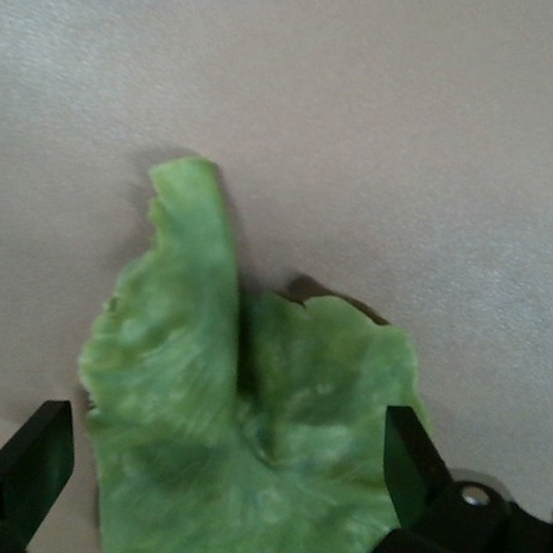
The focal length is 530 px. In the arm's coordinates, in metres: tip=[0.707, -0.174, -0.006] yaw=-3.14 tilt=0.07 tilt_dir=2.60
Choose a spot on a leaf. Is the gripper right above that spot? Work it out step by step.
Leaf: at (244, 416)
Spot straight below the gripper: (229, 430)
Error right in the picture ~ 0.005 m
Error up in the picture ~ 0.009 m
Picture right, in the arm's axes = (cos(yaw), sin(yaw)) = (cos(-3.14), sin(-3.14)) = (-1.000, -0.002)
Picture up, in the arm's axes = (-sin(yaw), cos(yaw)) = (0.002, -1.000)
Move = error right * picture right + error up * picture up = 0.005 * (-1.000, -0.002) + 0.009 * (0.002, -1.000) = (-0.005, -0.009) m
Goal = tip + move = (0.707, -0.174) + (-0.005, -0.009) = (0.702, -0.183) m
Length of the move = sqrt((-0.005)**2 + (-0.009)**2) = 0.010 m
Lined up (within 0.02 m)? 0.010 < 0.02, so yes
